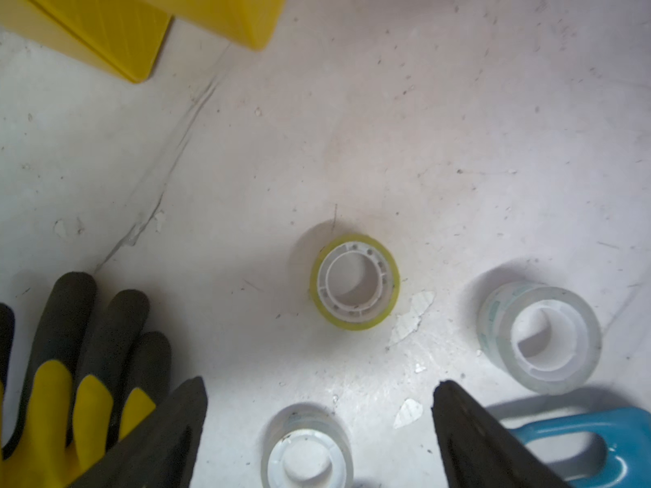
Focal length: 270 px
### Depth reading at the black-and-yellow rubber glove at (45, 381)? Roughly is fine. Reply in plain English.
That's 0.12 m.

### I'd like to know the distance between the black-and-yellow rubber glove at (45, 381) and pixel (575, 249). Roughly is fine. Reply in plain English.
Roughly 0.26 m in a straight line.

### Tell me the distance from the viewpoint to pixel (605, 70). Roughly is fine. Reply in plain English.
0.14 m, roughly.

